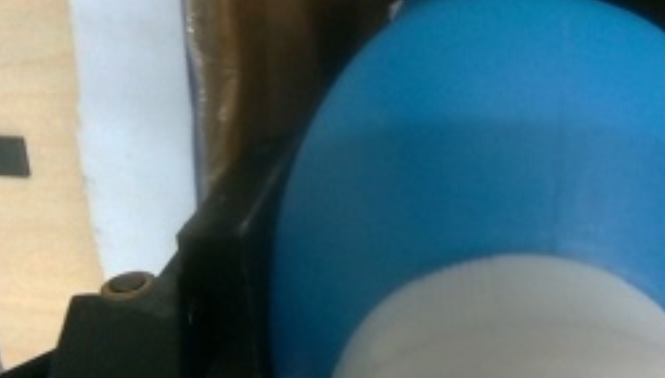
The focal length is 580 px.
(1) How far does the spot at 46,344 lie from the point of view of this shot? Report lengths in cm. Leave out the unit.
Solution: 35.7
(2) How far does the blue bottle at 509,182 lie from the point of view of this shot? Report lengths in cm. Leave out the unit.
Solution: 6.4
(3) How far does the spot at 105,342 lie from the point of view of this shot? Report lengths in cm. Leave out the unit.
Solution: 6.8
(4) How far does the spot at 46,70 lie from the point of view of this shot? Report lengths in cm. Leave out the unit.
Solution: 29.2
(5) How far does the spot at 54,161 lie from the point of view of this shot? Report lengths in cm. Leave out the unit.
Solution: 31.1
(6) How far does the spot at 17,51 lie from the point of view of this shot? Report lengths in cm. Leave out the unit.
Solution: 29.1
